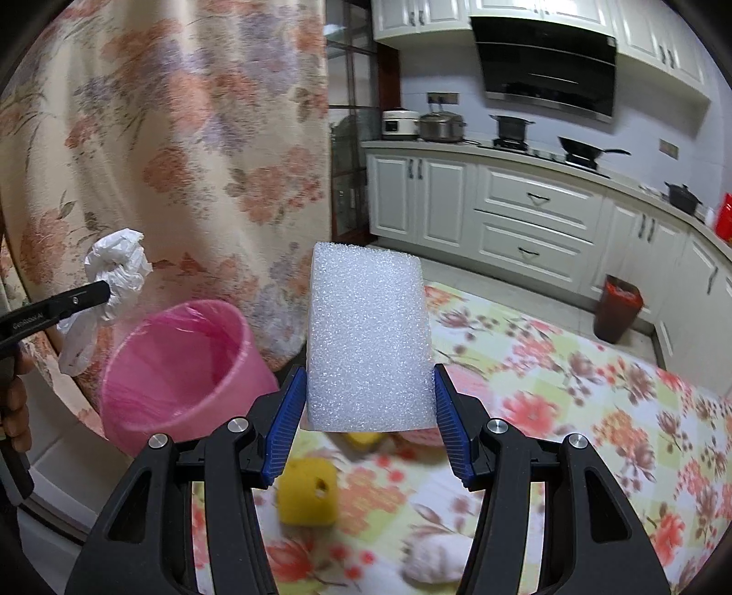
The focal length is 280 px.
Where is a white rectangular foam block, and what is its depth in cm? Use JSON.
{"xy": [368, 339], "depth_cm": 10.9}
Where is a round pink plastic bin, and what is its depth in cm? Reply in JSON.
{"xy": [183, 366], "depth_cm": 40.3}
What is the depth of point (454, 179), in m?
1.476
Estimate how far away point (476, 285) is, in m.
1.617
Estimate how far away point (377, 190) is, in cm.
183.6
